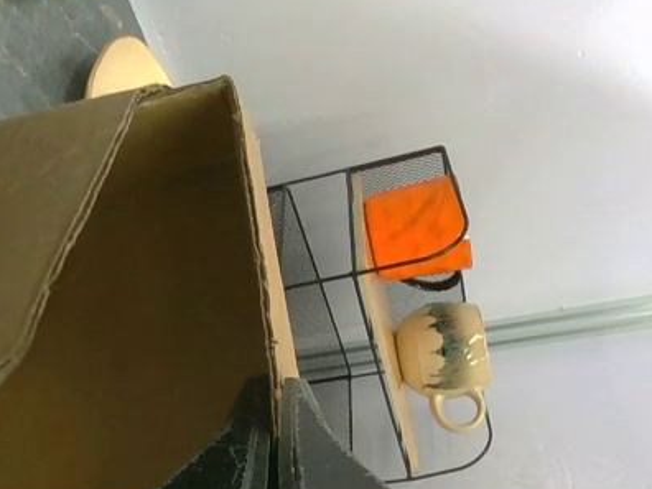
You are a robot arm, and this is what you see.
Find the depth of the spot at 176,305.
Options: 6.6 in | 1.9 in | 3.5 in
6.6 in

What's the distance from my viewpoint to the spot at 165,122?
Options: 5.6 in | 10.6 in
5.6 in

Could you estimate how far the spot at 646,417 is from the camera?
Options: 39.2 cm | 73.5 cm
73.5 cm

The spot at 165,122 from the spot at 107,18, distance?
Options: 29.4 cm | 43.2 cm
43.2 cm

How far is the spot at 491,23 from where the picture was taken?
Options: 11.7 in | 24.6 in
24.6 in

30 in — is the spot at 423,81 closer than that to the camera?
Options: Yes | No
Yes

